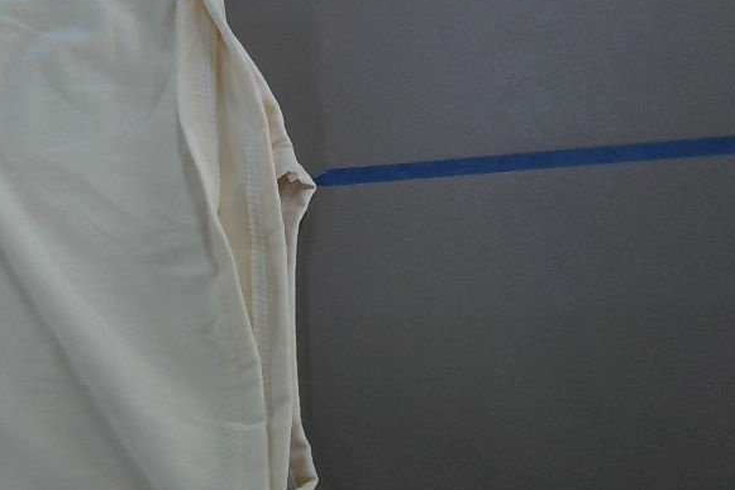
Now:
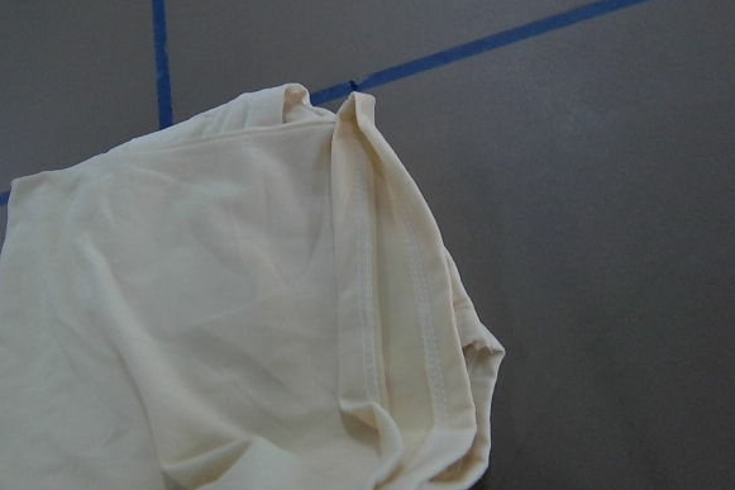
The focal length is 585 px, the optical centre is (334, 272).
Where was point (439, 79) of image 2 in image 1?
[400, 194]
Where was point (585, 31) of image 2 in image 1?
[565, 178]
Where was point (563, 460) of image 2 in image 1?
out of view
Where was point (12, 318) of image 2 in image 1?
out of view
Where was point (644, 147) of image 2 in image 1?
[599, 334]
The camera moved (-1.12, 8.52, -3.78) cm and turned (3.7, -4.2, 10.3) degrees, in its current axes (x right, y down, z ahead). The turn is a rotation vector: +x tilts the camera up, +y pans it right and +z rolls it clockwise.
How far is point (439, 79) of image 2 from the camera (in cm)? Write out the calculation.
Match in image 1: (400, 194)
Lens distortion: small
With the camera's turn undone = (400, 194) rotated by (-3.7, 4.2, -10.3) degrees = (431, 217)
Shift in y = 217 - 79 = 138 px
Pixels from centre = 217 - 272 = -55 px
Depth = (focal length * move down - pixels from centre * move ahead) / shift = (585 * 8.52 - (-55) * (-3.78)) / 138 = (4984.2 - 207.9) / 138 = 4776.3 / 138 = 34.6 cm
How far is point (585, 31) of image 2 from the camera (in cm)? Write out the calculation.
Match in image 1: (565, 178)
Lens distortion: small
With the camera's turn undone = (565, 178) rotated by (-3.7, 4.2, -10.3) degrees = (595, 170)
Shift in y = 170 - 31 = 139 px
Pixels from centre = 170 - 272 = -102 px
Depth = (focal length * move down - pixels from centre * move ahead) / shift = (585 * 8.52 - (-102) * (-3.78)) / 139 = (4984.2 - 385.56) / 139 = 4598.64 / 139 = 33.1 cm
